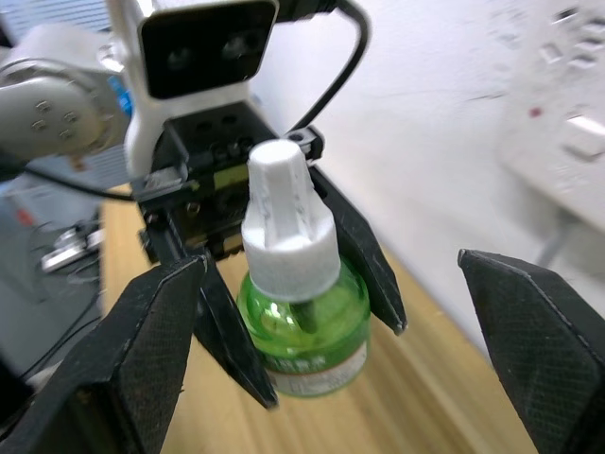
**Question:** Identify whichever of the bottle @ (302, 323) and point (176, 368) lies farther from the camera. Reply in plain English.
**Answer:** The bottle @ (302, 323), I'd say.

**Question:** Identify whichever of point (548, 436) and point (448, 59) lies farther from the camera. Reply in plain English.
**Answer:** Point (448, 59), I'd say.

**Question:** Identify whichever of point (238, 371) and point (532, 231) lies farther from the camera. Reply in plain English.
**Answer:** Point (532, 231), I'd say.

**Question:** Identify whichever of point (493, 193) and point (291, 371) lies farther from the camera. Reply in plain English.
**Answer:** Point (493, 193), I'd say.

**Question:** The bottle @ (302, 323) from point (532, 231), distance? Reply in plain English.
**Answer:** Somewhere around 19.3 centimetres.

**Question:** how far between point (548, 436) and point (176, 368)
Reply in plain English.
**Answer:** Best guess: 7.3 centimetres.

**Question:** Between point (291, 371) and point (493, 193), how far is it? Reply in plain English.
**Answer:** The distance is about 21.0 centimetres.

